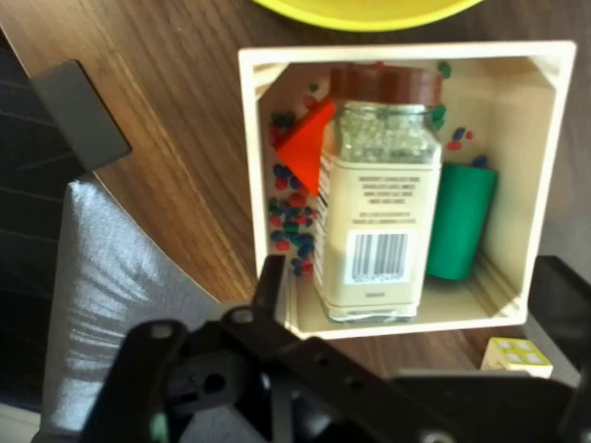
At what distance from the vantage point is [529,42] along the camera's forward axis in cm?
16.9

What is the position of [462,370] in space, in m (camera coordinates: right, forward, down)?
(0.118, 0.313, 0.105)

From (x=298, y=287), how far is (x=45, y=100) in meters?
0.160

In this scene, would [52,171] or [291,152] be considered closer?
[291,152]

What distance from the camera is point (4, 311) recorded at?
1.491m

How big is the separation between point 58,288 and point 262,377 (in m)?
1.060

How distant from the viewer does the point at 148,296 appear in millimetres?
1012

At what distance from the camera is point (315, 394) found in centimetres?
8.2

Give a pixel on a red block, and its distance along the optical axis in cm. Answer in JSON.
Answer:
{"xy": [306, 146], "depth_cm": 20.2}

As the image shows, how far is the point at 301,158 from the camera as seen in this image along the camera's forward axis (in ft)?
0.672

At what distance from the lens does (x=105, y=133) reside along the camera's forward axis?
0.239 metres

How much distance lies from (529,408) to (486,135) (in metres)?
0.188

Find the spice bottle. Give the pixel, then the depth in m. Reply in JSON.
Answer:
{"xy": [377, 210], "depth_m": 0.169}

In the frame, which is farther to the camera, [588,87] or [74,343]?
[74,343]

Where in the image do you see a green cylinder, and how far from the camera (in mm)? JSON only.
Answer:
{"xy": [462, 222], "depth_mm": 232}

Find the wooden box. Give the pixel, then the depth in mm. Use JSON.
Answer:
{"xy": [409, 51], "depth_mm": 169}

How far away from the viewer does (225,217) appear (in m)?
0.261

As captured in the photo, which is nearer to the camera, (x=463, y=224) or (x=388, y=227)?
(x=388, y=227)

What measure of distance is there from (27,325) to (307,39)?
160.8 cm

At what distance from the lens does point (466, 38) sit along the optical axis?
9.04 inches

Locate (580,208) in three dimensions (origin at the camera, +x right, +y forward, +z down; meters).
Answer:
(0.175, 0.267, -0.008)
